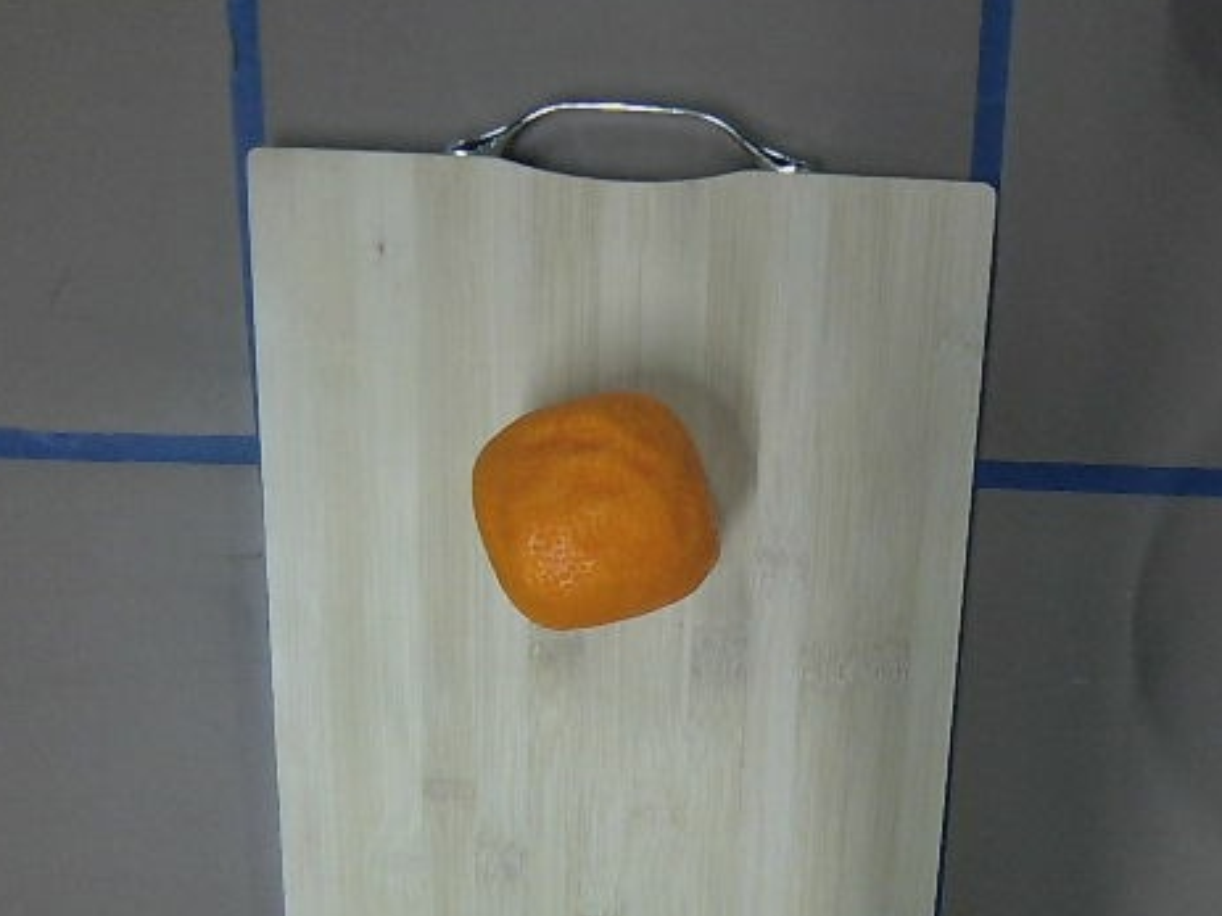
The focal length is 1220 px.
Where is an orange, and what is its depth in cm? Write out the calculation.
Location: (597, 508)
Edges: (484, 542), (707, 478)
Apparent size = √((707 − 484)² + (542 − 478)²) = 232 px
Physical size ≈ 6.9 cm
Distance = focal length × physical size ÷ apparent size = 1220 × 6.9 ÷ 232 = 36.3 cm
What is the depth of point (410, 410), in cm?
41.4
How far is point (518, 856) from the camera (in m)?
0.451
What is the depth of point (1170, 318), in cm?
41.2
